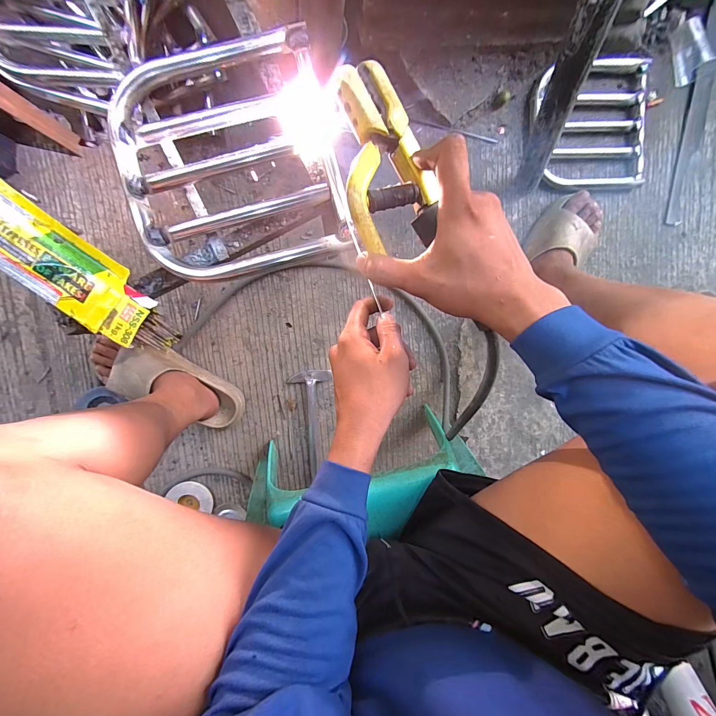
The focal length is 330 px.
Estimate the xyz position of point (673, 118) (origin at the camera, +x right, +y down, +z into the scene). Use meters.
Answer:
(0.670, -0.509, 0.709)

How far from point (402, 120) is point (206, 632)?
1.445ft

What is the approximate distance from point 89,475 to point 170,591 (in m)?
0.11

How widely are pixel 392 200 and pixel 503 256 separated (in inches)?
4.05

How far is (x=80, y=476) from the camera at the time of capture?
10.02 inches

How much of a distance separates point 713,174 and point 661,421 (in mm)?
899

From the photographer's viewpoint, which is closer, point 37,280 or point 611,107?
point 37,280

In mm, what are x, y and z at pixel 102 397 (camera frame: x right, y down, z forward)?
(-515, 80, 674)

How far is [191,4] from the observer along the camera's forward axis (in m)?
0.56

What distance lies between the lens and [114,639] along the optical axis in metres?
0.21

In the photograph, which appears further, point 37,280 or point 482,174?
point 482,174

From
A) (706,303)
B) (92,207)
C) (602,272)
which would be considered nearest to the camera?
(706,303)

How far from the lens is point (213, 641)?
0.26 m

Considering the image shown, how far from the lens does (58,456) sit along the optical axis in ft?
0.86

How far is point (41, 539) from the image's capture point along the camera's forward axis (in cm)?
20.1

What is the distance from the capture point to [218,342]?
694 mm

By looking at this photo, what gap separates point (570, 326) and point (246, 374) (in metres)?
0.61

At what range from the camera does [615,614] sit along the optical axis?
0.28 metres

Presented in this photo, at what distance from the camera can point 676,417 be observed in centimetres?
21.0

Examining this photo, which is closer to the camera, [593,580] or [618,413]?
[618,413]

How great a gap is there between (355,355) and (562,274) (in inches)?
18.83

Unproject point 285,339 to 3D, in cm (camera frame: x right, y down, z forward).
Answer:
(-15.4, -3.8, 70.5)

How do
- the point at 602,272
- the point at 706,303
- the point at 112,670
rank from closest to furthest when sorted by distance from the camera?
the point at 112,670, the point at 706,303, the point at 602,272
